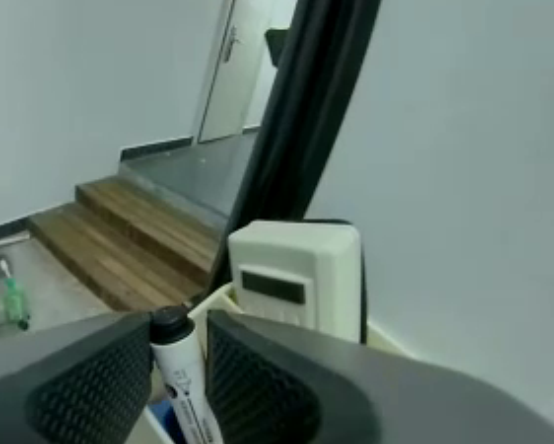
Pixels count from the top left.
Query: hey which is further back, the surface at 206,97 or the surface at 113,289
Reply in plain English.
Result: Checking the surface at 206,97 against the surface at 113,289, the farther from the camera turns out to be the surface at 206,97.
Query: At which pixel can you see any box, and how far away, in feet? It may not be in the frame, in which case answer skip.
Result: 296,277, 0.4ft
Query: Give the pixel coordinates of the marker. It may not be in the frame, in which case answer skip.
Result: 196,427
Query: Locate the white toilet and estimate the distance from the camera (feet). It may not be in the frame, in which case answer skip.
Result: skip
